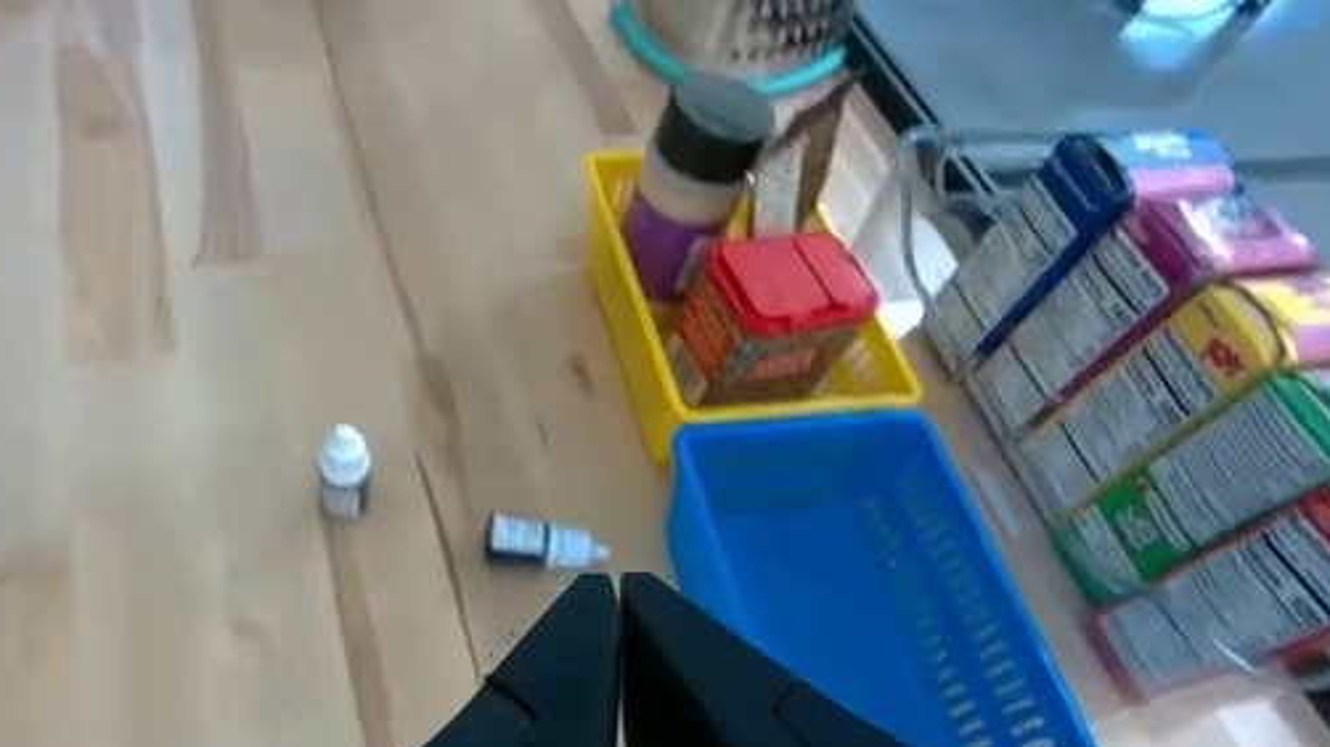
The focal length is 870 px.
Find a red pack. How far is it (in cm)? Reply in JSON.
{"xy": [1294, 586], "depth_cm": 28.9}
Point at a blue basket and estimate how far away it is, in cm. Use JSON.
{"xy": [830, 544], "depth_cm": 37.0}
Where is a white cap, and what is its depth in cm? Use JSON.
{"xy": [348, 462], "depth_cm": 30.8}
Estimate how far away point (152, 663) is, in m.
0.292
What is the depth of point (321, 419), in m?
0.356
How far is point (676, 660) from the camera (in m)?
0.079
